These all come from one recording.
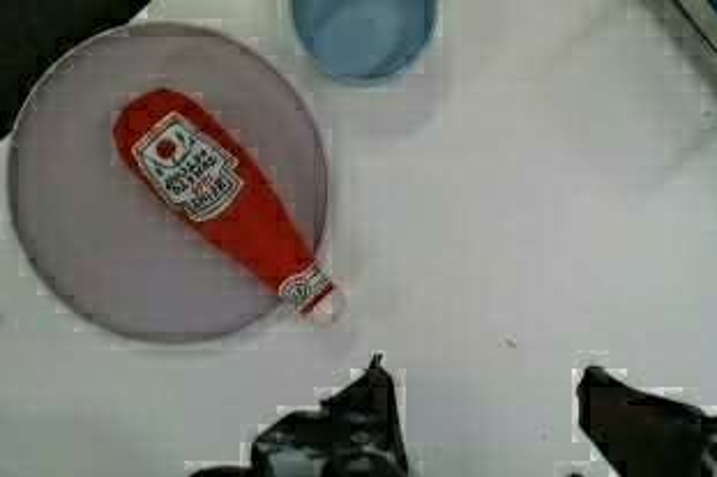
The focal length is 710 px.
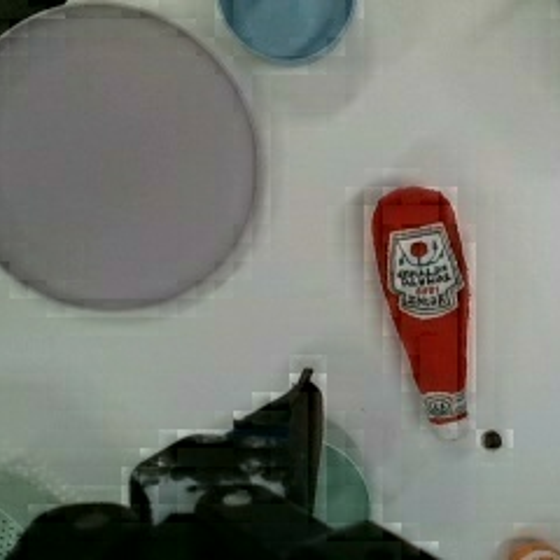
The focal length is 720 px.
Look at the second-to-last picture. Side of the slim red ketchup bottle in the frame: left.
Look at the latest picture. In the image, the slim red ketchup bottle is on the right.
